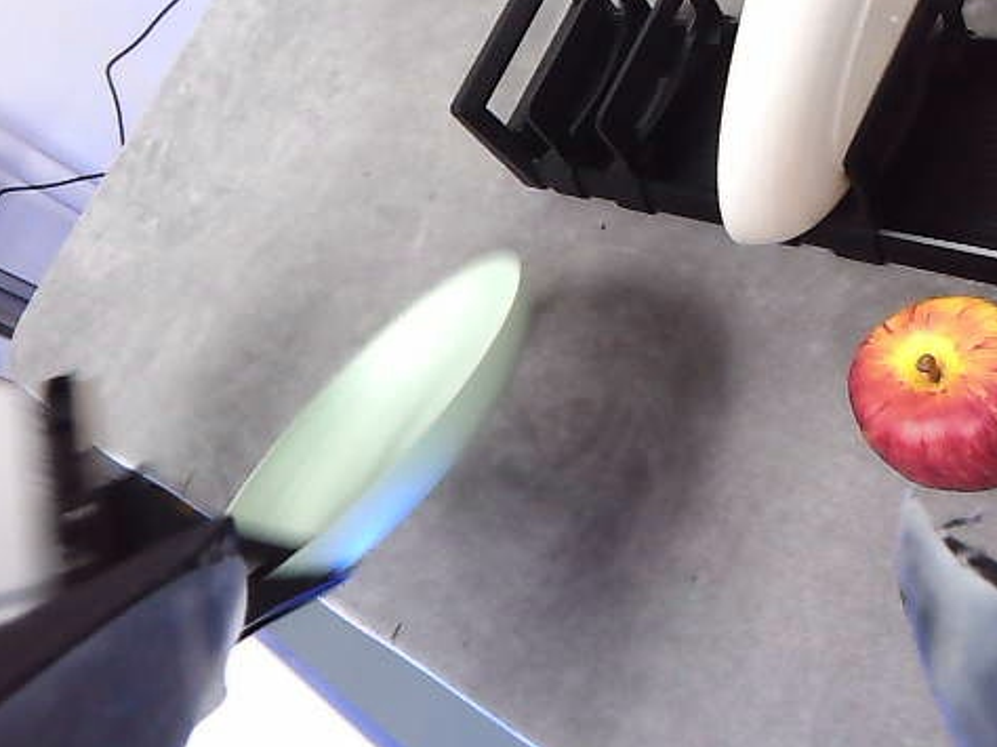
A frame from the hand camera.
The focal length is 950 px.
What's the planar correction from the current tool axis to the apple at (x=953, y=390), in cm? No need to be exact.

To line the gripper up with the apple at (x=953, y=390) in its own frame, it should move 13 cm right and 6 cm down.

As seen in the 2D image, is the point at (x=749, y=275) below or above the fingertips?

In the 2D image, the point at (x=749, y=275) is above the fingertips.

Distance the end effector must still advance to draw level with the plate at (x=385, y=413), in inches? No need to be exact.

The plate at (x=385, y=413): 12 in.

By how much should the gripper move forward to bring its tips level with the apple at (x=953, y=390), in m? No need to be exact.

0.20 m or so.

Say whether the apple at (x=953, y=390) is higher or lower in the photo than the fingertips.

The apple at (x=953, y=390) is higher in the photo.

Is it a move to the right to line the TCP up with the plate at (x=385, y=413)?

No

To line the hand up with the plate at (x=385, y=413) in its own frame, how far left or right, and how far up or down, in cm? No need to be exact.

The gripper should go 9 cm left and 12 cm down.

